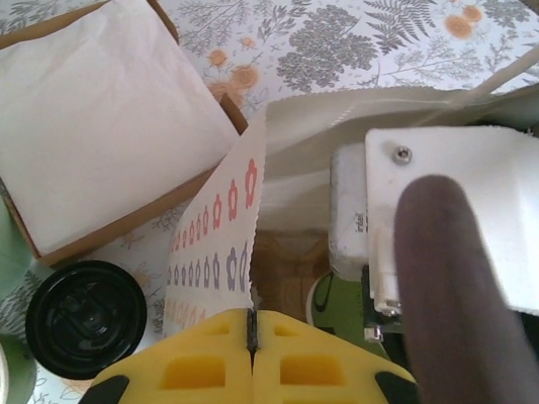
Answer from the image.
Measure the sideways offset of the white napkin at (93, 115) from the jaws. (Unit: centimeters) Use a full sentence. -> Seen from the wrist camera, the white napkin at (93, 115) is offset from the fingertips by 14.1 centimeters to the left.
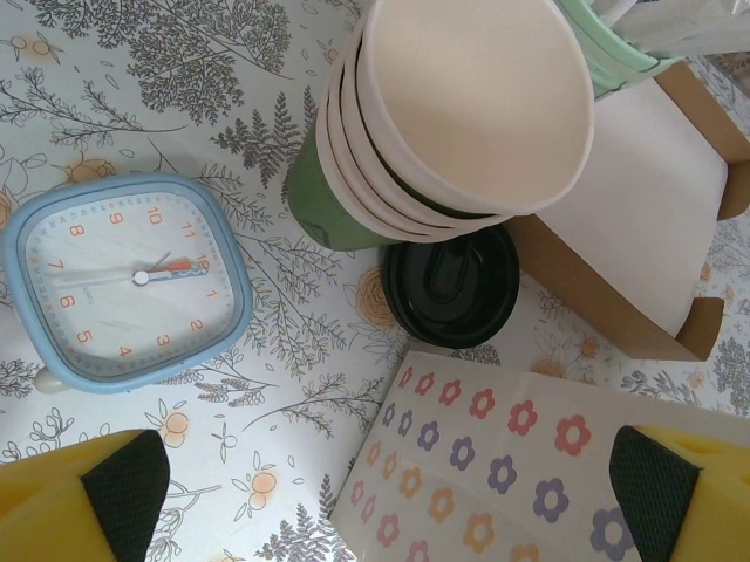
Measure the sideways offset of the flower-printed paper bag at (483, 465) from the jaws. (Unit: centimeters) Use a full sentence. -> Seen from the wrist camera, the flower-printed paper bag at (483, 465) is offset from the fingertips by 4.0 centimeters to the right.
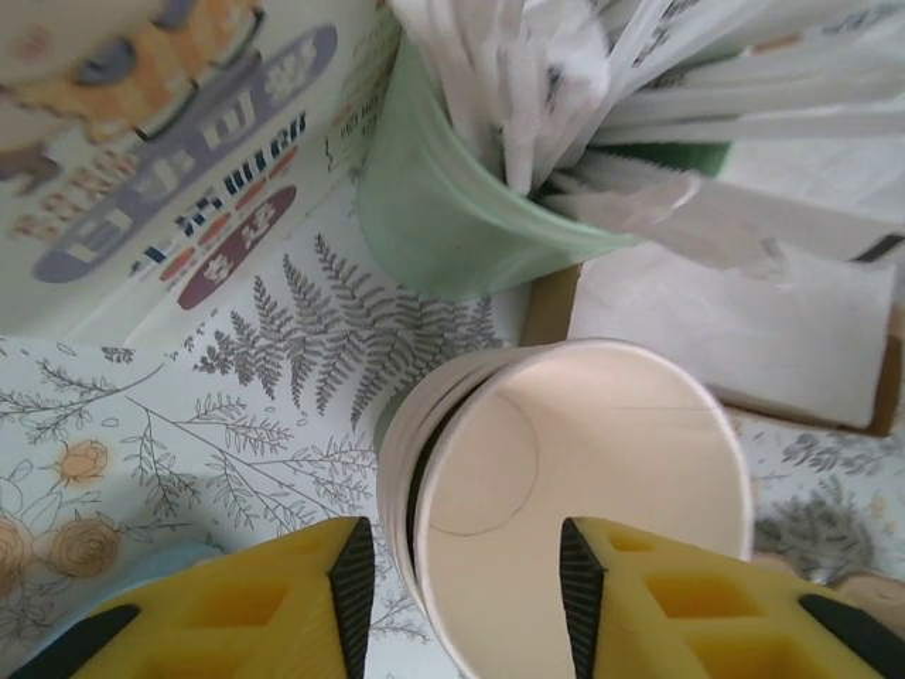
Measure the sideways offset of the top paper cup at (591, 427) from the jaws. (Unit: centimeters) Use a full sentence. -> Seen from the wrist camera, the top paper cup at (591, 427) is offset from the fingertips by 4.7 centimeters to the right.
